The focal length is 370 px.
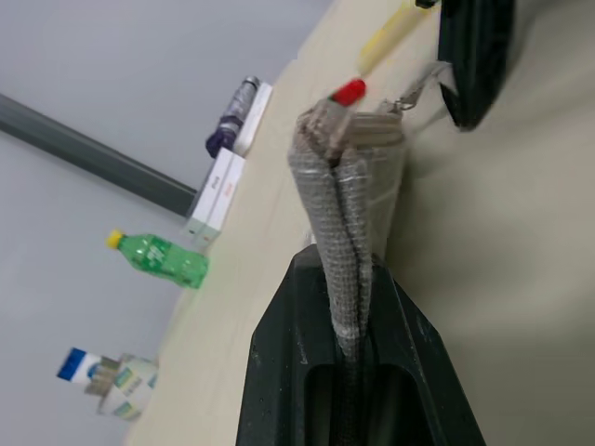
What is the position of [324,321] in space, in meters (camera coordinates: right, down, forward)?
(0.005, 0.017, 0.063)

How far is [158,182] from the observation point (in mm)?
974

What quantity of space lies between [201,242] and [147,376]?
23.3 centimetres

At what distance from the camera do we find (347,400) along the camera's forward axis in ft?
0.205

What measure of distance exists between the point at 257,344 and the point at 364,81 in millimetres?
332

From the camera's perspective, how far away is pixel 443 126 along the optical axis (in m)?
0.202

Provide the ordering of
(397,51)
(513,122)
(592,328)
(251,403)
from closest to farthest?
(251,403) → (592,328) → (513,122) → (397,51)

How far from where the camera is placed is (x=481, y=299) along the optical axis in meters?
0.132

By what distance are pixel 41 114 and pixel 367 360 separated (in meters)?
1.100

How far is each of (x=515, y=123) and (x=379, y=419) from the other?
14.7cm

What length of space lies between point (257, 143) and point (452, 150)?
1.754ft

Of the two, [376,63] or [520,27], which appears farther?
[376,63]

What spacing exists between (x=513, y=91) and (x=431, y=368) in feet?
0.514

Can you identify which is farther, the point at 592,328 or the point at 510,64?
the point at 510,64

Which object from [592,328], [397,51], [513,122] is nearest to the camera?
[592,328]

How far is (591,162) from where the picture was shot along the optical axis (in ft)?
0.390

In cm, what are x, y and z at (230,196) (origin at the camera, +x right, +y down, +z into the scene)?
(-11.7, -5.0, 65.7)

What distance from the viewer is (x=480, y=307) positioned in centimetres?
13.1

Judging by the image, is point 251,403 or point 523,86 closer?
point 251,403

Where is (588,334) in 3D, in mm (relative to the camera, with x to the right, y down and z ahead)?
(79, 30, 97)

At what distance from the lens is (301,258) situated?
0.078 m

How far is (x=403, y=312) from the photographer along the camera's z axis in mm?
66

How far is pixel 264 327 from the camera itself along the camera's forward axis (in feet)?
0.216
